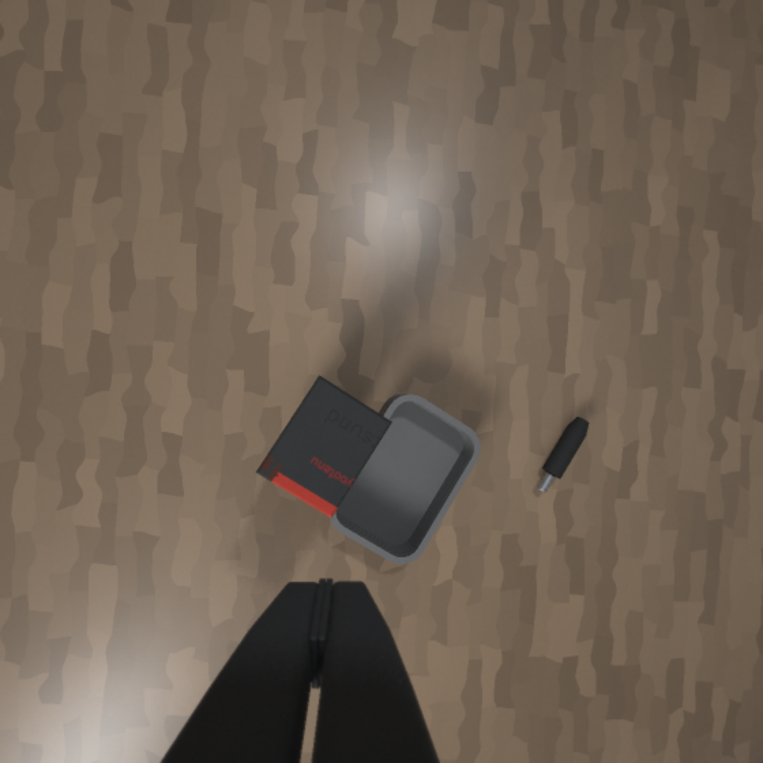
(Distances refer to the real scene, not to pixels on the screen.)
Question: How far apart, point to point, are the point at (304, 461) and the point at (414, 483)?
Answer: ~12 cm

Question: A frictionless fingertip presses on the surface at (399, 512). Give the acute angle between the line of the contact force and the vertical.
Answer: ~0°

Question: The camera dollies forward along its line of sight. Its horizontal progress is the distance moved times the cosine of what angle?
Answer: ~82°

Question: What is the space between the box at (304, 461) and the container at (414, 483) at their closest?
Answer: ~1 cm

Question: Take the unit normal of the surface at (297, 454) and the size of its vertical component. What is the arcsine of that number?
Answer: ~90°

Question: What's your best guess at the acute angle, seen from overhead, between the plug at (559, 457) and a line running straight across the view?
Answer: ~57°

